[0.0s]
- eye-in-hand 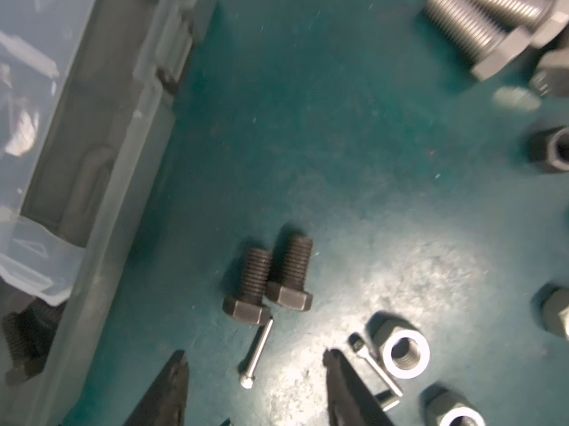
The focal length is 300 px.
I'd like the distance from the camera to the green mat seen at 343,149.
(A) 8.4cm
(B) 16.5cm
(B) 16.5cm
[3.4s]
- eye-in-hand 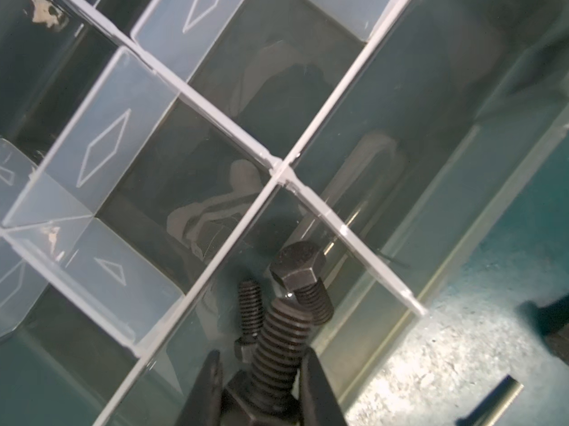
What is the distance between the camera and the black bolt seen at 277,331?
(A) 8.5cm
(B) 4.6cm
(A) 8.5cm
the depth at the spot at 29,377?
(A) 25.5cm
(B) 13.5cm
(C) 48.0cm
(B) 13.5cm
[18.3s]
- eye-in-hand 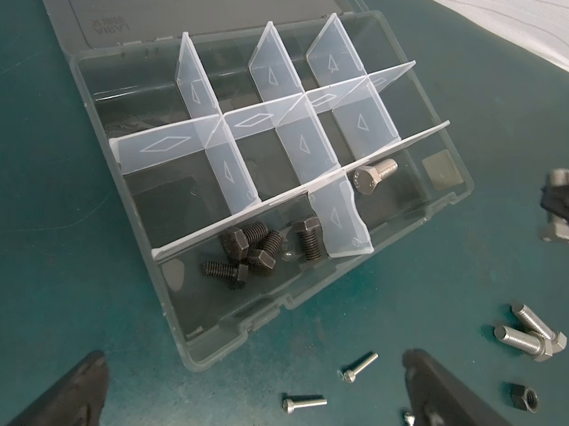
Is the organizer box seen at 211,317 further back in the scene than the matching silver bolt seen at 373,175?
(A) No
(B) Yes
(A) No
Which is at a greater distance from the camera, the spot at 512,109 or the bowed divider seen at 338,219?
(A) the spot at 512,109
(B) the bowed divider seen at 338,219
(A) the spot at 512,109
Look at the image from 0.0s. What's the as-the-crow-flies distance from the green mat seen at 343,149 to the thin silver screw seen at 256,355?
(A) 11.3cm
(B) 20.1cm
(A) 11.3cm
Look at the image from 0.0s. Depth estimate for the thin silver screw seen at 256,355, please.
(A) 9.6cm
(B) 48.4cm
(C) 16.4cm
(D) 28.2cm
(C) 16.4cm
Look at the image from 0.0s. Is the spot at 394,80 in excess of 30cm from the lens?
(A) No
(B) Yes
(A) No
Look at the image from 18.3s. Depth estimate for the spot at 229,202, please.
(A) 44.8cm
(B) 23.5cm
(B) 23.5cm
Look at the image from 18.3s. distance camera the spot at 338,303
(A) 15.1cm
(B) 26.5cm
(B) 26.5cm
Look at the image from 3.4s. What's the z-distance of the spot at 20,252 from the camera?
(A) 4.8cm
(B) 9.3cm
(B) 9.3cm
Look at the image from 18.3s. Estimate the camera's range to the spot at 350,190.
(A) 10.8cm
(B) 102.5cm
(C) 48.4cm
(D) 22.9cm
(D) 22.9cm
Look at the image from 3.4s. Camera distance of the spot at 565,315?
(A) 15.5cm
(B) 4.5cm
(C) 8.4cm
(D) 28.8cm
(A) 15.5cm
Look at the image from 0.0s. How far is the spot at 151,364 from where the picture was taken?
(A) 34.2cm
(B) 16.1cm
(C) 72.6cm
(B) 16.1cm
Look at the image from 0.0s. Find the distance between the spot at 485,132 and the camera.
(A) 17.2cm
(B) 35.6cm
(A) 17.2cm
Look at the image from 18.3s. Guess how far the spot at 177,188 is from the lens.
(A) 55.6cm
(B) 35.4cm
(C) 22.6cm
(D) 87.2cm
(C) 22.6cm
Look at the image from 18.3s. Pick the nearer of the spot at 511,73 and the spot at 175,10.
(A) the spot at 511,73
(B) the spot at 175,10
(B) the spot at 175,10
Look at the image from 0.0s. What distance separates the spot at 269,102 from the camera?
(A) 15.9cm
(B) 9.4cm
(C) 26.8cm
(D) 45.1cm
(A) 15.9cm
